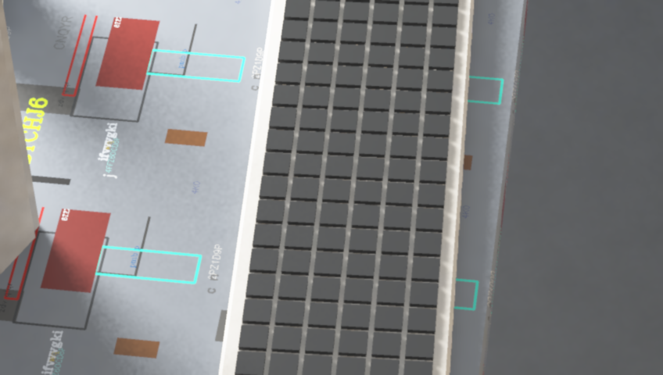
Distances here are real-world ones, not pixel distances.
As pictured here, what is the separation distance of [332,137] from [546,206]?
0.99 m

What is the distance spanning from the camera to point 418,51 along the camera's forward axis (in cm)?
155.2

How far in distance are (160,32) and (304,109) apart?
0.421 feet

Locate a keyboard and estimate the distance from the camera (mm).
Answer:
(353, 191), 1480 mm

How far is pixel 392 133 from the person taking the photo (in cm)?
150.9

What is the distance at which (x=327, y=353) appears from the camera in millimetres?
1398

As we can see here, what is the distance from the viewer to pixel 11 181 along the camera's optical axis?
4.680ft

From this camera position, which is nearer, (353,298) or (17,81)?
(353,298)

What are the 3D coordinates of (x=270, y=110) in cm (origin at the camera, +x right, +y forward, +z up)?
(-3.7, 152.1, 4.8)

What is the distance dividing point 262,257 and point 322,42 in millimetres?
182

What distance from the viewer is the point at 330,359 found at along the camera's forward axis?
139.3 cm

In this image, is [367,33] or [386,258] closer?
[386,258]

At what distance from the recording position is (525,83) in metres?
2.58

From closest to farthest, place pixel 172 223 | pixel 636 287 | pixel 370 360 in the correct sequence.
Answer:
pixel 370 360
pixel 172 223
pixel 636 287

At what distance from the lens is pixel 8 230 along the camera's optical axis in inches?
57.01

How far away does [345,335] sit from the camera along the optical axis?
4.608 feet

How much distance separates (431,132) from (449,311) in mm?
137

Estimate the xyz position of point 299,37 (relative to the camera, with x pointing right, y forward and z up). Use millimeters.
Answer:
(-21, 1562, 95)
